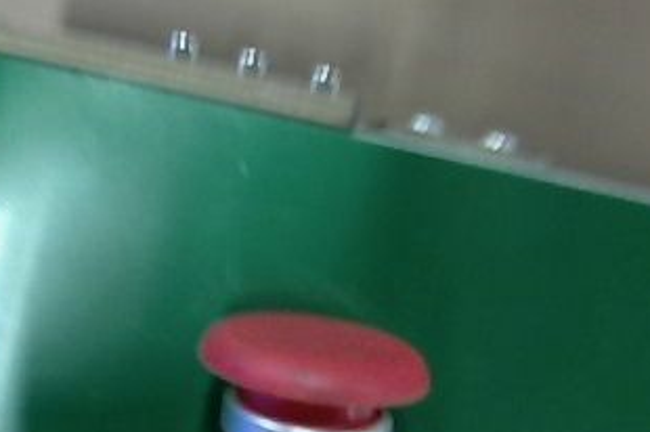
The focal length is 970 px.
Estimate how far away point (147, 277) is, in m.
0.19
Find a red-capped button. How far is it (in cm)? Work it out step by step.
Position in the image: (298, 368)
Edge pixels: (201, 353), (429, 388)
Apparent span = √((429 − 201)² + (388 − 353)²) = 231 px
True span ≈ 4.4 cm
Depth = focal length × true span ÷ apparent span = 970 × 4.4 ÷ 231 = 18.5 cm
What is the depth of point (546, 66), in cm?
25.3
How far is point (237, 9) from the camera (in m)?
0.25
